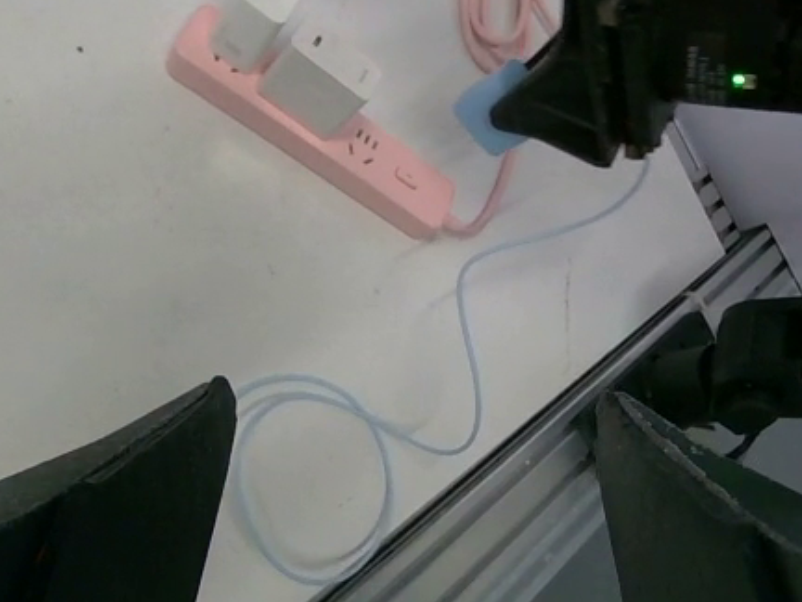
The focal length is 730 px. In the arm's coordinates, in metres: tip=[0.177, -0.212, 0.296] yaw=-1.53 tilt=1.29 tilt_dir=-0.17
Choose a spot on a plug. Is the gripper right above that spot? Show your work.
Plug: at (479, 110)
Going straight down, the gripper lands at: (111, 499)
Offset right in the image ≈ 0.138 m
Offset up in the image ≈ 0.216 m
Image right, in the arm's axes = (cos(yaw), sin(yaw)) = (cos(-1.53), sin(-1.53)) = (0.041, -0.999)
Image up, in the arm's axes = (-sin(yaw), cos(yaw)) = (0.999, 0.041)
Move = offset right · image right + offset up · image up = 0.138 · (0.041, -0.999) + 0.216 · (0.999, 0.041) = (0.221, -0.129) m
Goal = tip + move = (0.177, -0.212) + (0.221, -0.129) = (0.398, -0.341) m
Distance to move = √(0.221² + (-0.129)²) = 0.256 m
Lined up (within 0.02 m)? 0.256 ≥ 0.02, so no
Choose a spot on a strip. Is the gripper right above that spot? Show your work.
Strip: at (409, 197)
Going straight down, the gripper lands at: (111, 499)
Offset right in the image ≈ 0.152 m
Offset up in the image ≈ 0.207 m
Image right, in the arm's axes = (cos(yaw), sin(yaw)) = (cos(-1.53), sin(-1.53)) = (0.041, -0.999)
Image up, in the arm's axes = (-sin(yaw), cos(yaw)) = (0.999, 0.041)
Move = offset right · image right + offset up · image up = 0.152 · (0.041, -0.999) + 0.207 · (0.999, 0.041) = (0.213, -0.143) m
Goal = tip + move = (0.177, -0.212) + (0.213, -0.143) = (0.390, -0.355) m
Distance to move = √(0.213² + (-0.143)²) = 0.257 m
Lined up (within 0.02 m)? 0.257 ≥ 0.02, so no
